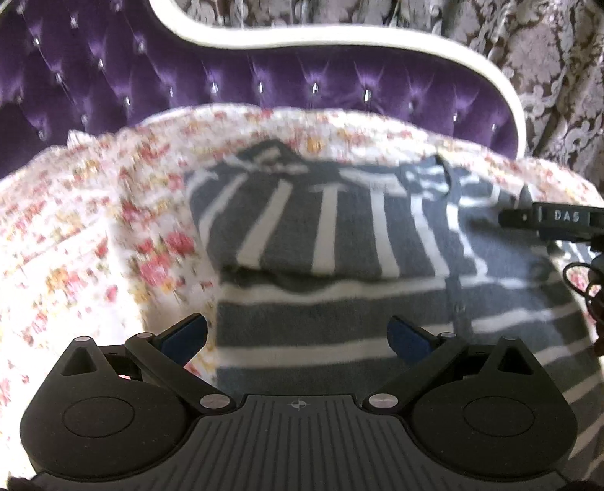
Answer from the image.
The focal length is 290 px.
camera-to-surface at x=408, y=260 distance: 0.197 m
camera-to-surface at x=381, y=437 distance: 0.047 m
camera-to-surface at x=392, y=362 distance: 0.146 m
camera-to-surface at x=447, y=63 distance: 0.413 m
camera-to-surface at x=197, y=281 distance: 0.181 m
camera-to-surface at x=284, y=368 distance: 0.144 m
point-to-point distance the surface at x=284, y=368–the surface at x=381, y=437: 0.104 m
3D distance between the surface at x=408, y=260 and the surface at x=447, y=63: 0.468 m
